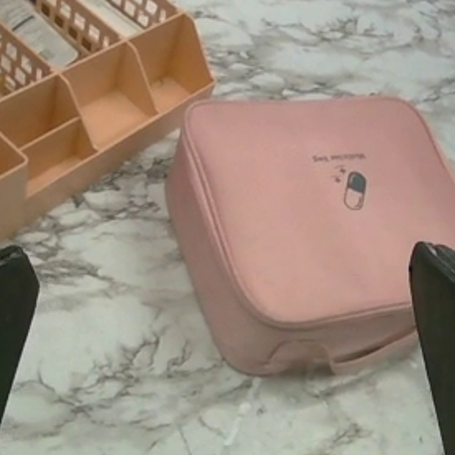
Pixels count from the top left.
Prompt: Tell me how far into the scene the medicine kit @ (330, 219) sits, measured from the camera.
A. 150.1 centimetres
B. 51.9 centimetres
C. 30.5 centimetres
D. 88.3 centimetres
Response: B

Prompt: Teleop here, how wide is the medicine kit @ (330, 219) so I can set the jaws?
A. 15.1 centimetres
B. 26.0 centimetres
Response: B

